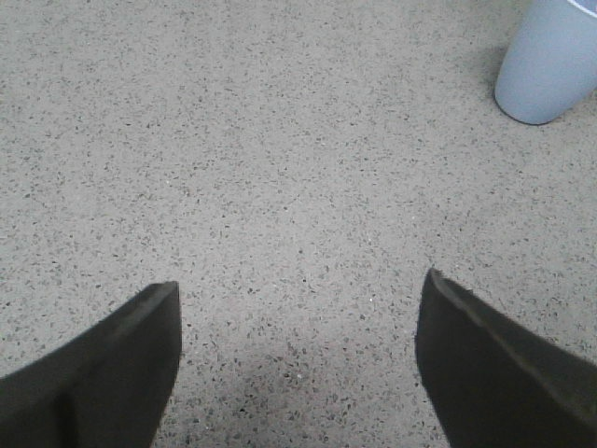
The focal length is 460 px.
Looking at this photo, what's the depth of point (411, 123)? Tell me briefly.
Close to 36.0 cm.
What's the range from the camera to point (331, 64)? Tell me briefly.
Looks like 38.5 cm.
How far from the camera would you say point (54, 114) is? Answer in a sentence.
I'd estimate 32.5 cm.
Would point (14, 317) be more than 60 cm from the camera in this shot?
nope
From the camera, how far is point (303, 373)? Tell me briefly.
Maybe 25.1 cm.
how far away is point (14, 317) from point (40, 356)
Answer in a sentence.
It's about 2.8 cm.
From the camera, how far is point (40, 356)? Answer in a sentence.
It's roughly 24.0 cm from the lens.
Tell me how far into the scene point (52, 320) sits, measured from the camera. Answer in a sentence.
I'd estimate 25.1 cm.
